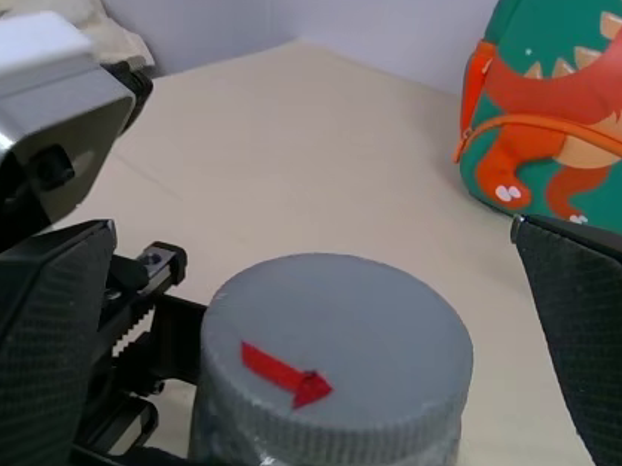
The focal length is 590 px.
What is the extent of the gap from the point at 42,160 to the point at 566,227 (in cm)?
9.3

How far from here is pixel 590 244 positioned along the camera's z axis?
0.09m

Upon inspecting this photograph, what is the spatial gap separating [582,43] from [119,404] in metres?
0.44

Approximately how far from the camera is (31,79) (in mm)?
109

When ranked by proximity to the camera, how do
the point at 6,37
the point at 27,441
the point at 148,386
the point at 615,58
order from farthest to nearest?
the point at 615,58, the point at 148,386, the point at 6,37, the point at 27,441

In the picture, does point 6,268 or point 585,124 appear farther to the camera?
point 585,124

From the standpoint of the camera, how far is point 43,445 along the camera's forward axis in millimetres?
71

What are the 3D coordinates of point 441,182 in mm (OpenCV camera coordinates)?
(121, -49, 561)

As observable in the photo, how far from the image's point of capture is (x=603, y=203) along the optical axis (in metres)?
0.46

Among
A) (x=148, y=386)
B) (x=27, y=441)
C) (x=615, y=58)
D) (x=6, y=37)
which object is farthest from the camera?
(x=615, y=58)

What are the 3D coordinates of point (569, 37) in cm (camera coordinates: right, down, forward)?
(20.2, -15.4, 46.6)

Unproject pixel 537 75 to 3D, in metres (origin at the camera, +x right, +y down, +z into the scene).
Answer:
(0.183, -0.128, 0.481)

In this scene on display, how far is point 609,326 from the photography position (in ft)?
0.26

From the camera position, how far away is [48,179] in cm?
11.5

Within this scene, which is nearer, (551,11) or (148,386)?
(148,386)

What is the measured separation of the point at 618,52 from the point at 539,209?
131 millimetres

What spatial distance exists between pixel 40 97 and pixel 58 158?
0.01 m

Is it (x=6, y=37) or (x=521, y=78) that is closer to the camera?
(x=6, y=37)

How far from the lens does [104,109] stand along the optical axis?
119 mm

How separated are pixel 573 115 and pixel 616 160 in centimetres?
4.7

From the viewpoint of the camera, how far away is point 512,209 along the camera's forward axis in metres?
0.50

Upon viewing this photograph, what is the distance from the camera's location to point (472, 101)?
1.739 feet
